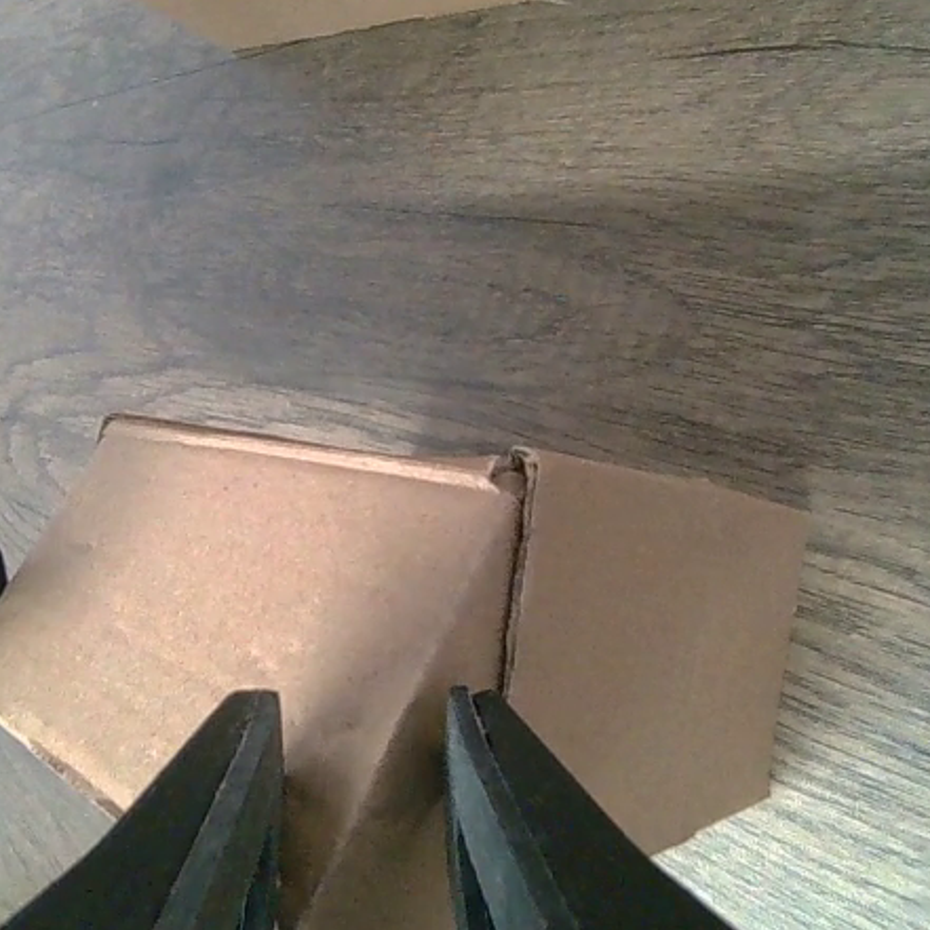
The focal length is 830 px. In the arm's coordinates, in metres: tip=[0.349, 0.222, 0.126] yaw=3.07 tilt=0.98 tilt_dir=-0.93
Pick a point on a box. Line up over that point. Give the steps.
Box: pixel (216, 562)
Going straight down, the gripper lands at: (363, 737)
Gap right in the picture ≈ -0.036 m
Gap up in the picture ≈ 0.024 m
Picture right, in the arm's axes = (cos(yaw), sin(yaw)) = (cos(3.07), sin(3.07)) = (-0.997, 0.072)
Picture up, in the arm's axes = (-sin(yaw), cos(yaw)) = (-0.072, -0.997)
Move = gap right * picture right + gap up * picture up = -0.036 * (-0.997, 0.072) + 0.024 * (-0.072, -0.997) = (0.034, -0.027) m
Target = tip + move = (0.349, 0.222) + (0.034, -0.027) = (0.383, 0.195) m
Distance to move = sqrt(0.034^2 + (-0.027)^2) = 0.043 m
Already lined up (within 0.02 m)? 0.043 >= 0.02, so no
